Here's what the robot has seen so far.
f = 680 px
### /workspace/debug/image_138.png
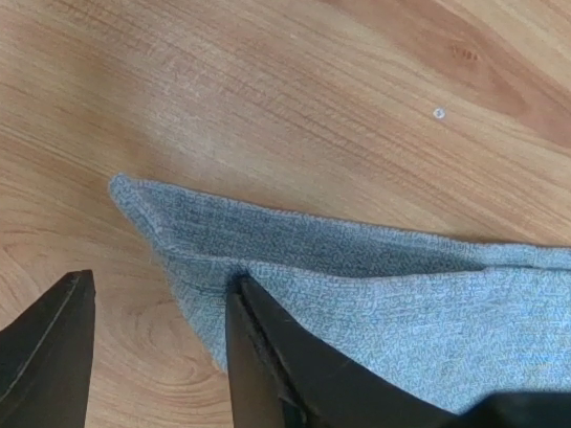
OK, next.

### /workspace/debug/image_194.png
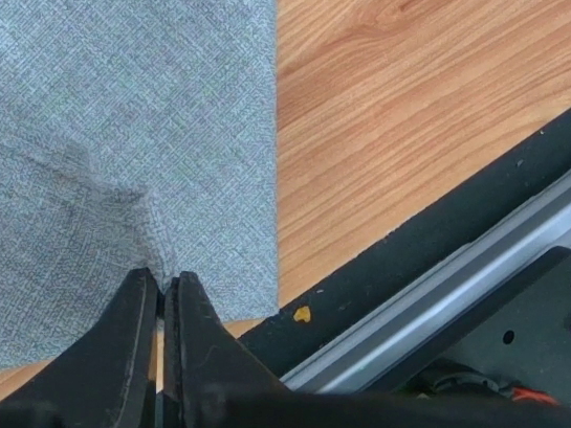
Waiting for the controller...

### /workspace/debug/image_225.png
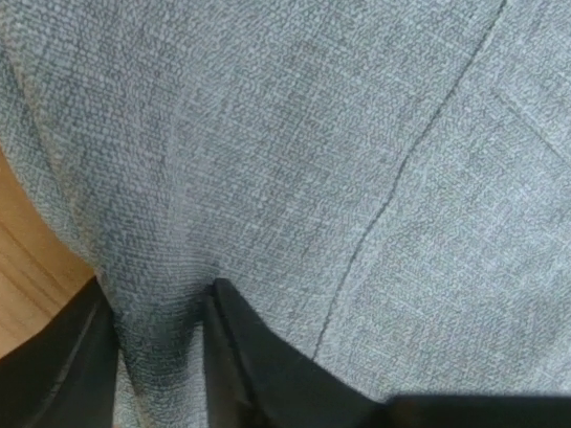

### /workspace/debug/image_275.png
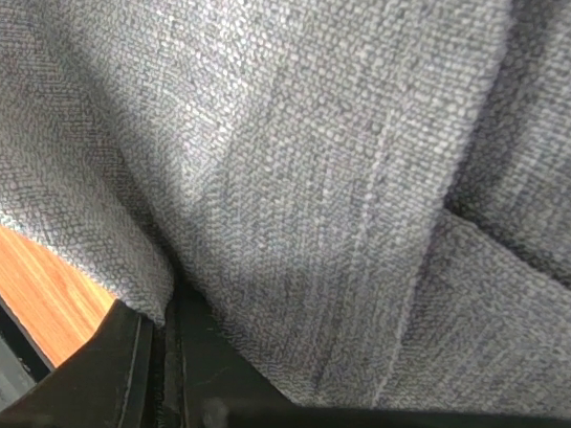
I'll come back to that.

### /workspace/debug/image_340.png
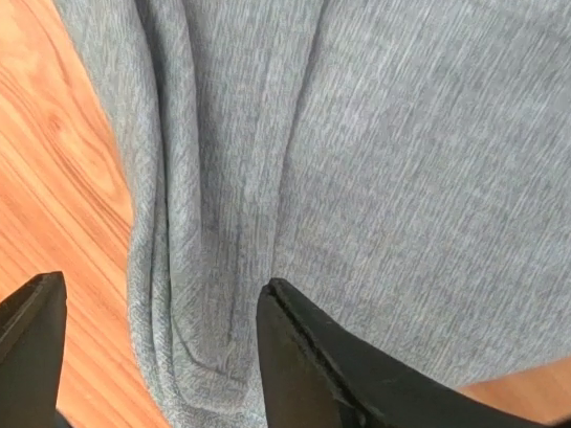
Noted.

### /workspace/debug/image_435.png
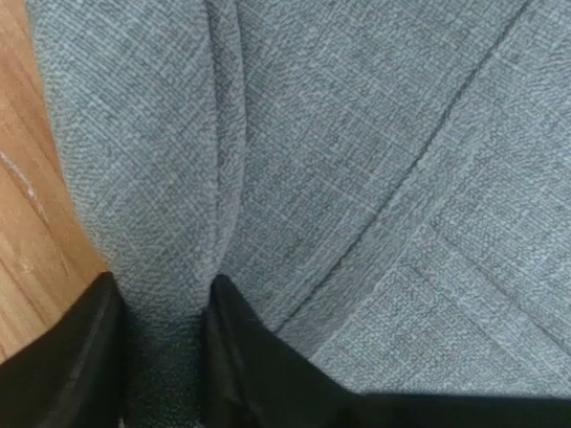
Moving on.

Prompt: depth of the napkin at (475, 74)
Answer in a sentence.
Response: That's 0.153 m.

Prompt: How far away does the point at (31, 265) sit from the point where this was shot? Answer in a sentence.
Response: I'd estimate 0.142 m.

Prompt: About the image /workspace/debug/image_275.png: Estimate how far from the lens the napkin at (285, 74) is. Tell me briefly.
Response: Estimated at 0.094 m.

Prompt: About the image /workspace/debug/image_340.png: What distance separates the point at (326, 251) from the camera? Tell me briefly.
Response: Around 0.205 m.

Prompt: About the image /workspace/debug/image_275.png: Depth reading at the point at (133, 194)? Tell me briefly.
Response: About 0.128 m.

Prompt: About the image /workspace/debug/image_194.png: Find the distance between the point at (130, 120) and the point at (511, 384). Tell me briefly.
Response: Straight line: 0.197 m.

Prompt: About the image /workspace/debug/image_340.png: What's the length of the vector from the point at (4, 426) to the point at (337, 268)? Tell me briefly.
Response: approx 0.128 m

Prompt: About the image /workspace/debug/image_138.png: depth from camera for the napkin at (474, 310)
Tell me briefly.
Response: Estimated at 0.208 m.

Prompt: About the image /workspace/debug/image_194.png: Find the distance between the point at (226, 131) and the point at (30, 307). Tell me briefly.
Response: 0.081 m

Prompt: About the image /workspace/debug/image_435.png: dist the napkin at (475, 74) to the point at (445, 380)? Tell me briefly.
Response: ~0.072 m

